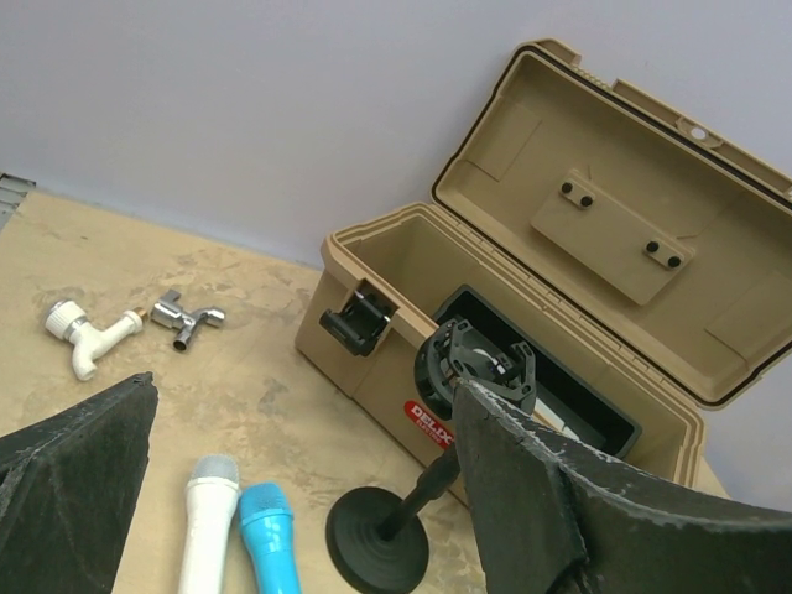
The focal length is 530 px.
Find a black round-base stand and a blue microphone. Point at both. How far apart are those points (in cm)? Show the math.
Black round-base stand: pixel (374, 529), depth ~ 52.4 cm
Blue microphone: pixel (265, 512), depth ~ 46.2 cm
Difference in the image plane ~ 10.8 cm
Depth difference = 52.4 - 46.2 = 6.2 cm
Straight-line distance = sqrt(difference in the image plane**2 + depth difference**2) = sqrt(10.8**2 + 6.2**2) = 12.5 cm
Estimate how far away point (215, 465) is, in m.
0.478
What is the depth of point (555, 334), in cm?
67.4
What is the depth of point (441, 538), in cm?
56.8
